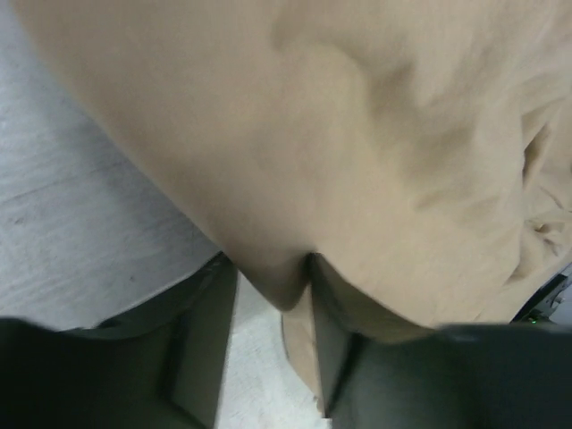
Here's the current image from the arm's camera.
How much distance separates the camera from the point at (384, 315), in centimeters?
Estimated at 8.1 cm.

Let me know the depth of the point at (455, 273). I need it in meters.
I'd say 0.234 m.

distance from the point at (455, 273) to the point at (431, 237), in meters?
Straight line: 0.051 m.

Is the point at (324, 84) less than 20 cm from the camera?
Yep.

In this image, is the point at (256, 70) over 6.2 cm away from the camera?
Yep.

